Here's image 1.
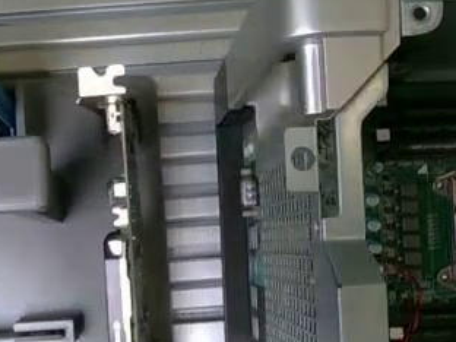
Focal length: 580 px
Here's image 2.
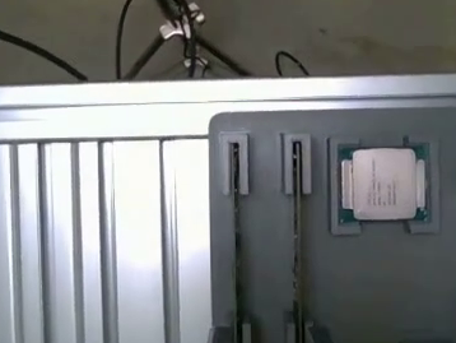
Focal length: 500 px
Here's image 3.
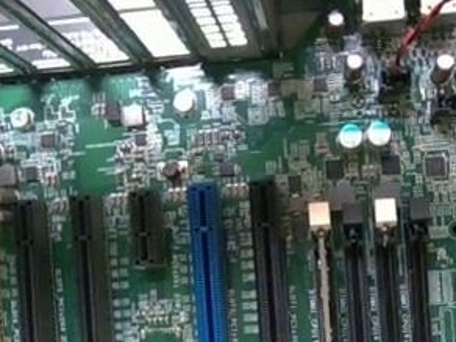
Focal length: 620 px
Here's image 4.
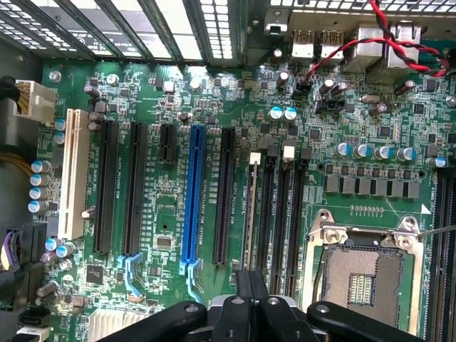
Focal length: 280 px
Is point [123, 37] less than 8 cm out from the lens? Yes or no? no
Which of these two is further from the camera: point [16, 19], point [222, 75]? point [222, 75]
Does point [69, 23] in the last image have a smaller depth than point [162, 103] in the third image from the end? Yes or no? yes
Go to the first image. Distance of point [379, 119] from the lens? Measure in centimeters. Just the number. 36.8
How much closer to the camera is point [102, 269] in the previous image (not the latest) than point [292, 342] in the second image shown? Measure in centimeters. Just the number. 8.7
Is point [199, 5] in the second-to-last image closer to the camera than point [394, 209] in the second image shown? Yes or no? yes
